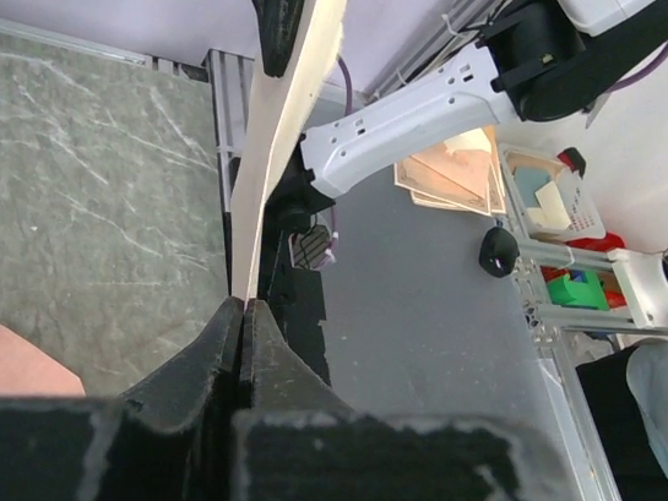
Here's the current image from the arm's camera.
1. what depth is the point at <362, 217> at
77.5 cm
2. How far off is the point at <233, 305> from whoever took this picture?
13.2 cm
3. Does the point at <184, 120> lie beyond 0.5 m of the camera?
Yes
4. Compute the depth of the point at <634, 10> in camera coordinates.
39.3 cm
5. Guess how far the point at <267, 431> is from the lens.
3.3 cm
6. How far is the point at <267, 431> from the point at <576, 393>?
93.7 cm
